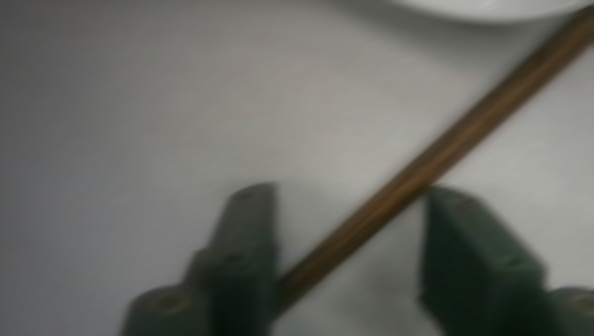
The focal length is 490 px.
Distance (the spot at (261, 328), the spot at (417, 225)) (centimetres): 5.0
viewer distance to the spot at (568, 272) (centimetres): 10.8
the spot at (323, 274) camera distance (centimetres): 10.9
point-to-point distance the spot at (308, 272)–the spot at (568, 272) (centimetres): 6.0
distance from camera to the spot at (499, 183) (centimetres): 10.8
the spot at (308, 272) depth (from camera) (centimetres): 10.9
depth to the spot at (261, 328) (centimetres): 7.1
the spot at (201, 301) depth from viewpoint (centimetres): 6.6
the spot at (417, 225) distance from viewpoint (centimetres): 10.8
